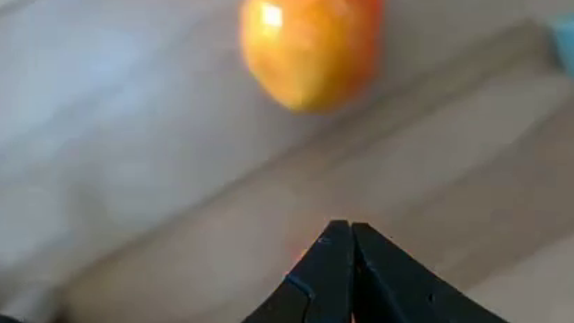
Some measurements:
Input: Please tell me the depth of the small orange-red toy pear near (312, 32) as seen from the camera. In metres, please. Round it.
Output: 0.09 m
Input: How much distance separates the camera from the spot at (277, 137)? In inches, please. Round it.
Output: 5 in
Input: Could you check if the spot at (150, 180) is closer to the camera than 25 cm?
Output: yes
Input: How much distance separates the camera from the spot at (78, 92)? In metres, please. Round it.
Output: 0.12 m
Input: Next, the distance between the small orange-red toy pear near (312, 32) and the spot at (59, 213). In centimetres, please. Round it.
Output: 8 cm
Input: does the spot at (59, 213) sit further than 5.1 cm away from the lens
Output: yes
